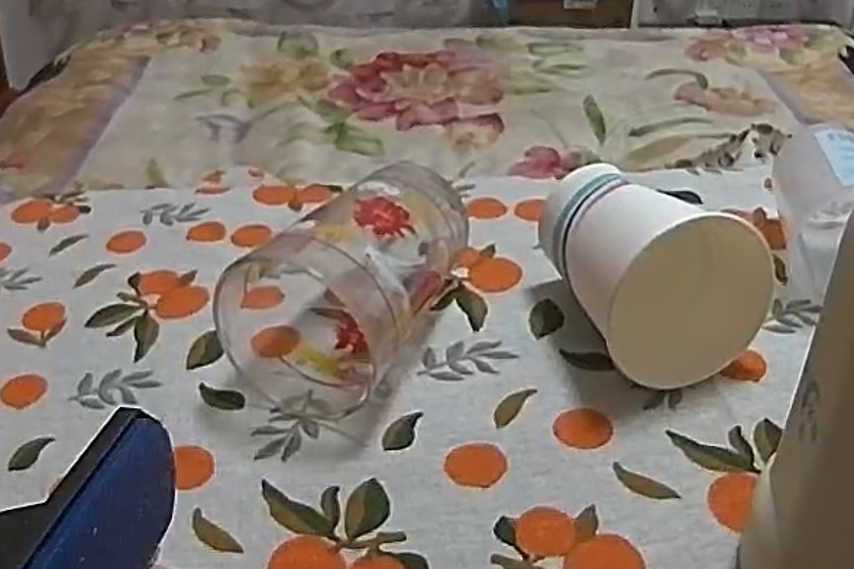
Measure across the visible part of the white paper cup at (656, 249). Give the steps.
True span ≈ 9.3 cm
Edges: (605, 165), (727, 364)
Span in pixels = √((727 - 605)² + (364 - 165)²) = 233 px
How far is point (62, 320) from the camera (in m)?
0.348
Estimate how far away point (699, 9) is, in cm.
227.9
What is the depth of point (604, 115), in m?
1.240
